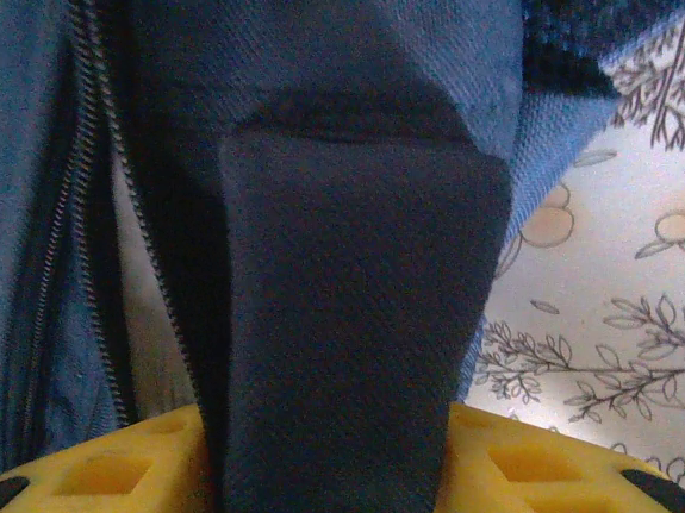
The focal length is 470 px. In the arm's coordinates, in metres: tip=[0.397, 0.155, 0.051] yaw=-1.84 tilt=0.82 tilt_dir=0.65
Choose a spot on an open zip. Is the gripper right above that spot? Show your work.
Open zip: at (81, 199)
Spot straight below the gripper: (321, 424)
Gap right in the image ~ -0.036 m
Gap up in the image ~ 0.046 m
Image right, in the arm's axes = (cos(yaw), sin(yaw)) = (cos(-1.84), sin(-1.84)) = (-0.266, -0.964)
Image up, in the arm's axes = (-sin(yaw), cos(yaw)) = (0.964, -0.266)
Move = gap right * image right + gap up * image up = -0.036 * (-0.266, -0.964) + 0.046 * (0.964, -0.266) = (0.054, 0.022) m
Goal = tip + move = (0.397, 0.155) + (0.054, 0.022) = (0.451, 0.177) m
Distance to move = sqrt(0.054**2 + 0.022**2) = 0.058 m
Lined up (within 0.02 m)? 0.058 >= 0.02, so no
